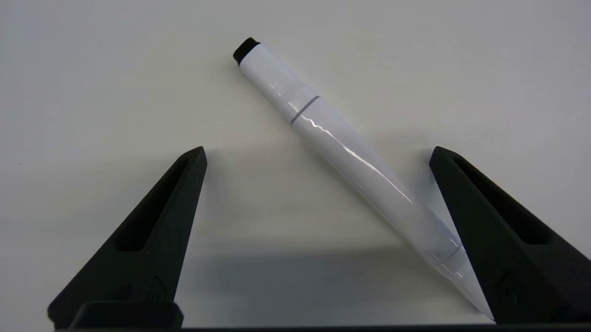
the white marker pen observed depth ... 0.12 meters
